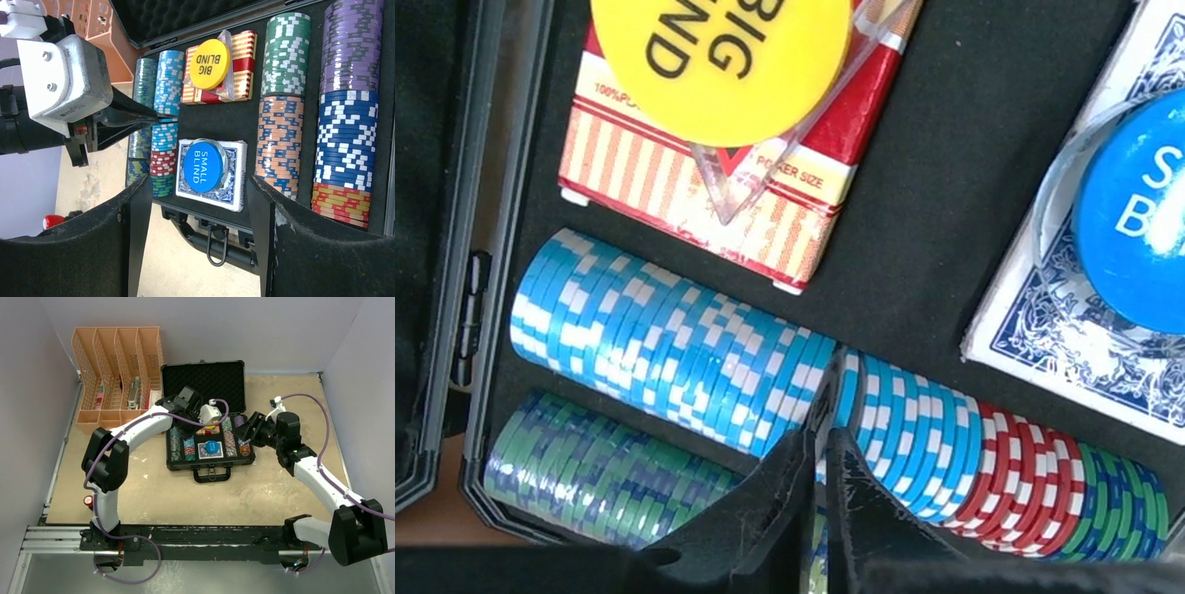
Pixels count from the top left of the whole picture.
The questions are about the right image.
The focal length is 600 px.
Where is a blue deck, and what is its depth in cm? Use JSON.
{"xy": [1089, 335], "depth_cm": 14.1}
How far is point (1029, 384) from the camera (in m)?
0.15
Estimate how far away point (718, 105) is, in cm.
11.6
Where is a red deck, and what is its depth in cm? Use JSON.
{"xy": [670, 167], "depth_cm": 13.7}
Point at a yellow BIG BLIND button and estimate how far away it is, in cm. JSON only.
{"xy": [719, 47], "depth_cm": 11.2}
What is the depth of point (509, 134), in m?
0.15
